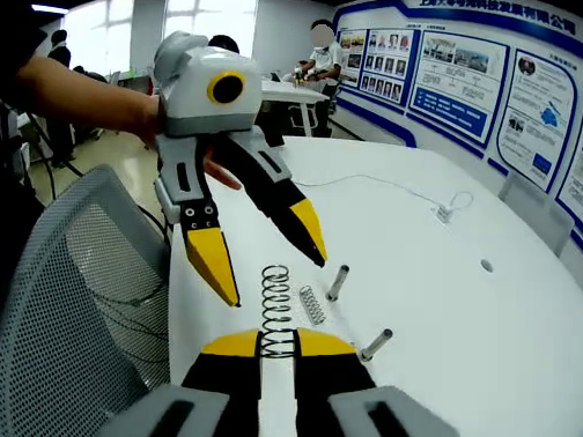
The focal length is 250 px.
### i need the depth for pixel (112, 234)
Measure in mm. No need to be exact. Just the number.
246

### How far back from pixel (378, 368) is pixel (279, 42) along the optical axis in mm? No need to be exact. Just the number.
3490

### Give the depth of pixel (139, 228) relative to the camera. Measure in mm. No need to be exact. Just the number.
293

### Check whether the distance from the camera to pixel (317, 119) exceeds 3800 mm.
No.

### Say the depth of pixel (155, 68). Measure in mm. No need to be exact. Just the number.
128

